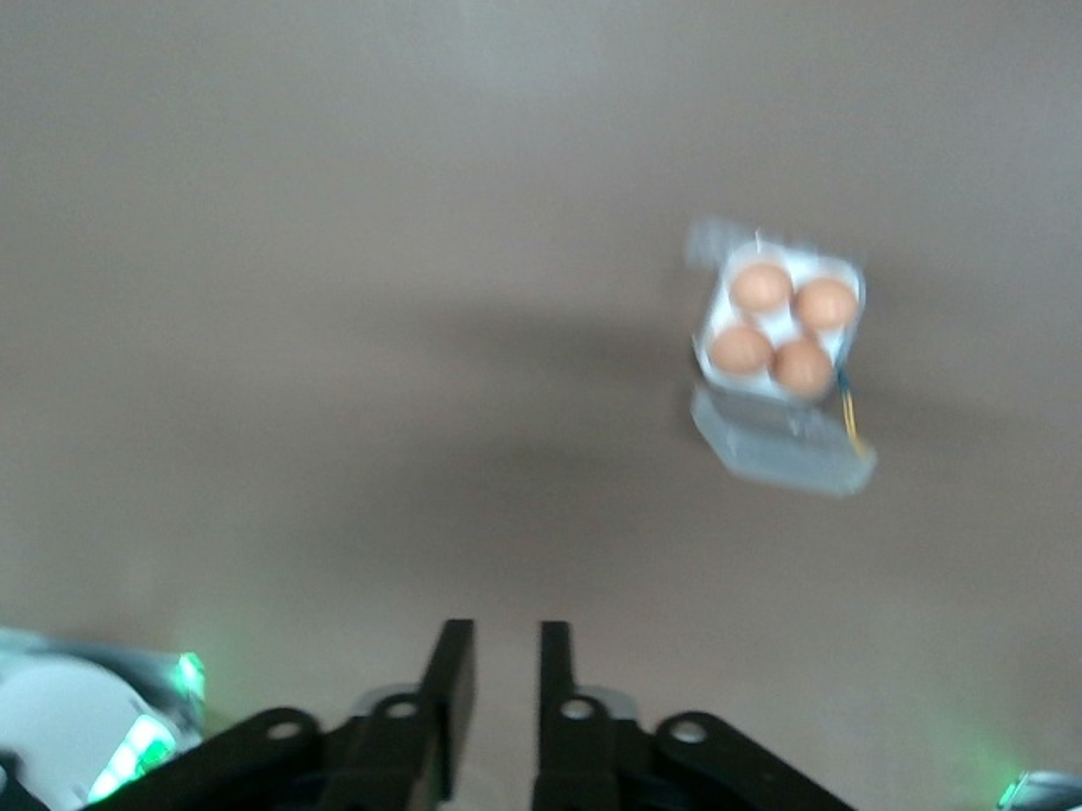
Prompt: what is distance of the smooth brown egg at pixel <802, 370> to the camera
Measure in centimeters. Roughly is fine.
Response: 45 centimetres

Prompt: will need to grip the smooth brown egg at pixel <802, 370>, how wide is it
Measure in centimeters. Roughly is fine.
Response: 4 centimetres

